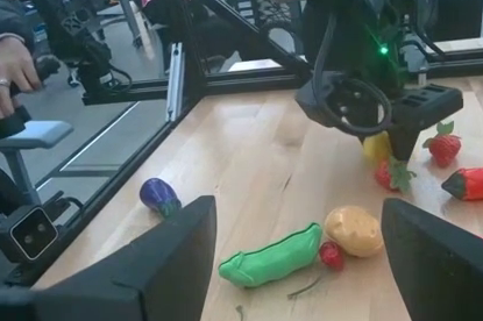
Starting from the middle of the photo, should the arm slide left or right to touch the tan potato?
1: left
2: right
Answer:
2
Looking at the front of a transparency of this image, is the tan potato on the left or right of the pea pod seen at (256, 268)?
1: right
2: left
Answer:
1
